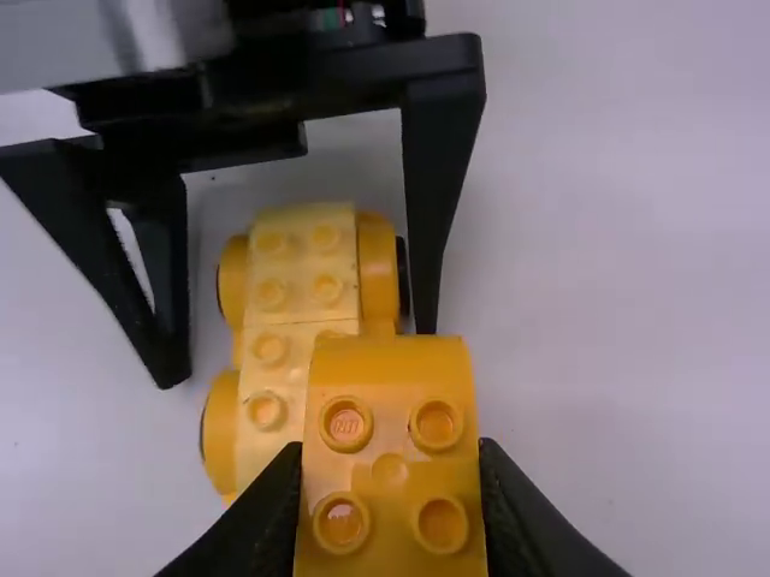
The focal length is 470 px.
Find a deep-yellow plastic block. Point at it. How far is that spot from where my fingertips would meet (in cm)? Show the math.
Where the fingertips would meet: at (389, 466), depth: about 9.5 cm
Deep-yellow plastic block: at (391, 493), depth: about 7.9 cm
Forward = object depth - fingertip depth = 7.9 - 9.5 = -1.6 cm
Right of the fingertips: about 0.0 cm
Down from the fingertips: about -0.1 cm
Distance = sqrt(forward^2 + right^2 + down^2) = sqrt((-1.6)^2 + 0.0^2 + (-0.1)^2) = 1.6 cm
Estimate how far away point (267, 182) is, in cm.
19.5
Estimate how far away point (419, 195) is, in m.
0.122
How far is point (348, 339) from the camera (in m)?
0.099
